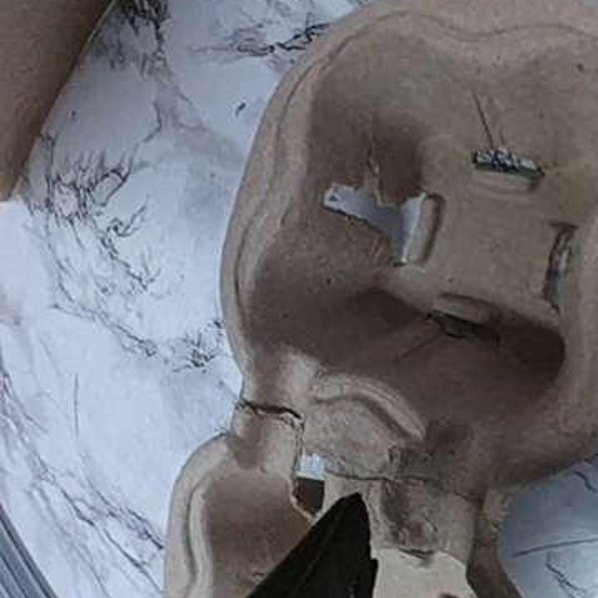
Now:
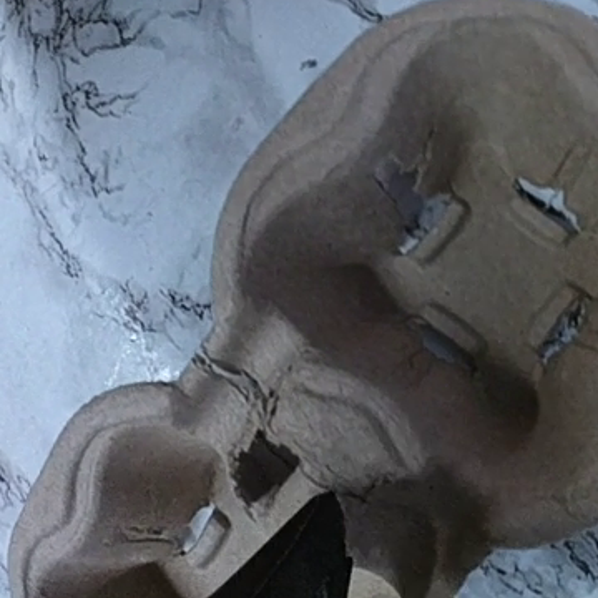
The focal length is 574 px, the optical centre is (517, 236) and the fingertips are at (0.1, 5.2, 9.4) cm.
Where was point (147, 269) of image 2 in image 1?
[194, 316]
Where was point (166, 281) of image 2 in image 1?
[209, 314]
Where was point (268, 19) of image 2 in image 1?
[204, 99]
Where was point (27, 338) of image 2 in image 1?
[139, 421]
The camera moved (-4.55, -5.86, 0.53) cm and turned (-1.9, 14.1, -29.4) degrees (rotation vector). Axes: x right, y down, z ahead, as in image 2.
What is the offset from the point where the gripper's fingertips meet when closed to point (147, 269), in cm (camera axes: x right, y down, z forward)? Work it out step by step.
In image 1: (194, 316)
Lens distortion: too large to triangulate
Depth by eye ~ 14.5 cm
Right of the camera ~ -10.9 cm
Down from the camera ~ 1.0 cm
From the fingertips = (right, down, depth) - fingertips = (-10.9, 1.0, 14.5) - (0.1, 5.2, 9.4) = (-11.0, -4.2, 5.1) cm
If I closed now, would that point be between the fingertips? no
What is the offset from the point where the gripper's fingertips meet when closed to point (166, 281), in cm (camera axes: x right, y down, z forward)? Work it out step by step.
In image 1: (209, 314)
Lens distortion: too large to triangulate
Depth by eye ~ 14.5 cm
Right of the camera ~ -10.2 cm
Down from the camera ~ 1.3 cm
From the fingertips = (right, down, depth) - fingertips = (-10.2, 1.3, 14.5) - (0.1, 5.2, 9.4) = (-10.3, -3.9, 5.1) cm
If I closed now, would that point be between the fingertips? no
